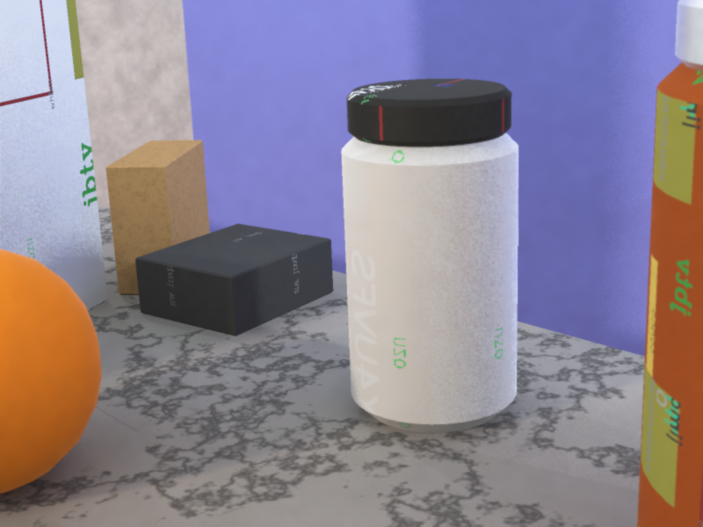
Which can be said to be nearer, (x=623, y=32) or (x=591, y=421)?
(x=591, y=421)

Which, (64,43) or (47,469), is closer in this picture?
(47,469)

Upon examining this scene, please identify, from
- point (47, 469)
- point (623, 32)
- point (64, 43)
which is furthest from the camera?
point (623, 32)

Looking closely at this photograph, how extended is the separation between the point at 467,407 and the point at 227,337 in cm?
14.1

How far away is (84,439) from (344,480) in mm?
98

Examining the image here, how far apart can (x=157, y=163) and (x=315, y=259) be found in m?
0.088

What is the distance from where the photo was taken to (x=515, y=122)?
65.4 cm

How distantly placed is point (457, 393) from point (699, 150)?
16.6 cm

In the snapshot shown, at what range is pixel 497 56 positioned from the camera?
0.652 meters

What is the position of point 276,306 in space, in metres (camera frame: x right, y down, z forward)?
(-0.034, 0.019, 0.488)

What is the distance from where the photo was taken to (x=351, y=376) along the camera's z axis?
1.264ft

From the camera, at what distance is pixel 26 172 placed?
1.512 ft

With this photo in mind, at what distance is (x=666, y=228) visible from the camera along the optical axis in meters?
0.228

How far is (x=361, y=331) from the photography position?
36.9 centimetres

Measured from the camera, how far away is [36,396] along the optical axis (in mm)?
312

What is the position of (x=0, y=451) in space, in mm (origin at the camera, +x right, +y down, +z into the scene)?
(-101, 54, 310)

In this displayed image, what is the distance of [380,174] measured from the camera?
1.130 ft
